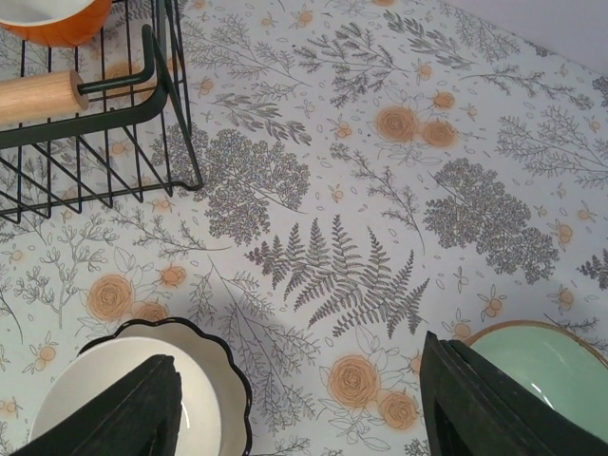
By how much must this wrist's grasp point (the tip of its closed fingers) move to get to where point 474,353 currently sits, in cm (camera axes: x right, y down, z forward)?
(3.5, -1.0, -1.3)

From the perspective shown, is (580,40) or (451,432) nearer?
(451,432)

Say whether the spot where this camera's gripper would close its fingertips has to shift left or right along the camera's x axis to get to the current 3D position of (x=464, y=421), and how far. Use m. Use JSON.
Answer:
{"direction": "right", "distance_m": 0.029}

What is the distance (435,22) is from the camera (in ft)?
1.428

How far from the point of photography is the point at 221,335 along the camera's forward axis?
1.096 feet

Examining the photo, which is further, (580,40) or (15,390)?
(580,40)

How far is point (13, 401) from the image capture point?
315 millimetres

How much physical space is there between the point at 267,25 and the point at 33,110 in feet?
1.036

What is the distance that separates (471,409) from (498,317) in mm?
308

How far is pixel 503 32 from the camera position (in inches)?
17.02

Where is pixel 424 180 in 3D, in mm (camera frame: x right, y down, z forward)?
(110, -44, 380)

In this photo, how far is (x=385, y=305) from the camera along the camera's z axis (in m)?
0.344

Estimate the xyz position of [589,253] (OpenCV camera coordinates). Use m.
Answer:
(0.249, 0.022, 0.361)

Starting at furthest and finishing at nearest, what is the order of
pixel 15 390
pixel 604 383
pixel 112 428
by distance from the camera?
pixel 15 390 > pixel 604 383 > pixel 112 428

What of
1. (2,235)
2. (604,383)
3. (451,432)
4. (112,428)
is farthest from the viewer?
(2,235)

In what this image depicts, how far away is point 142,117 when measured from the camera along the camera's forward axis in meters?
0.223

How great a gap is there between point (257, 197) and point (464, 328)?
0.209m

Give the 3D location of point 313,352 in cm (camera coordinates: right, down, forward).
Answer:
(0.7, 10.2, 33.1)

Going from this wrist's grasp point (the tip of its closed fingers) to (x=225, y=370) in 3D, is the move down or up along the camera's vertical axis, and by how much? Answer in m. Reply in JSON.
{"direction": "down", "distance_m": 0.065}

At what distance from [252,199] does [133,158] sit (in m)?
0.122

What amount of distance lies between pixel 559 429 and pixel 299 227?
311 mm

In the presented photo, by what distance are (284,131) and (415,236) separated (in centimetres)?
15.7

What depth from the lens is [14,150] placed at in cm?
38.2

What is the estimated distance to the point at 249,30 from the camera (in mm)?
429

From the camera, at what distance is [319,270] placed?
1.156 ft

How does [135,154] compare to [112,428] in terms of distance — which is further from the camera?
[135,154]

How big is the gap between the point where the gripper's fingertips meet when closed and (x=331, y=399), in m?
0.248
